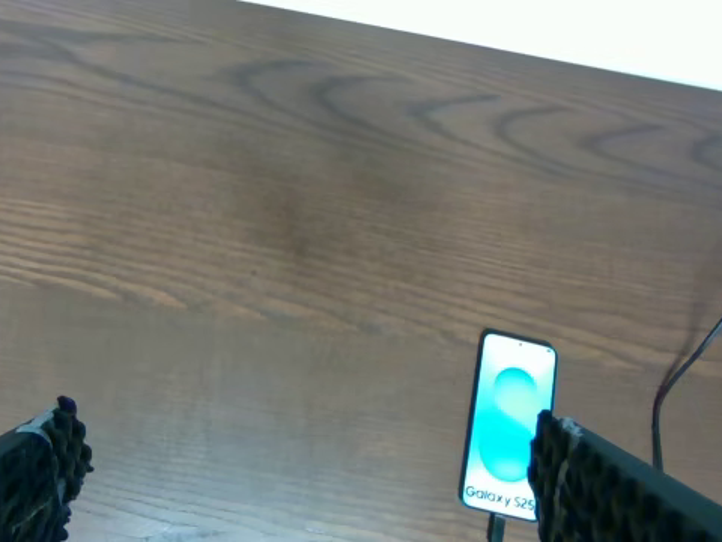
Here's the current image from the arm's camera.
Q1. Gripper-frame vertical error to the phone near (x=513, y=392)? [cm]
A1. It's 22.8cm down.

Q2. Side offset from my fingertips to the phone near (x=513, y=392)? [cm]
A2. It comes to 18.7cm to the right.

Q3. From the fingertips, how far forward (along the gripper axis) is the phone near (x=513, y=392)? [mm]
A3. Around 287mm to go.

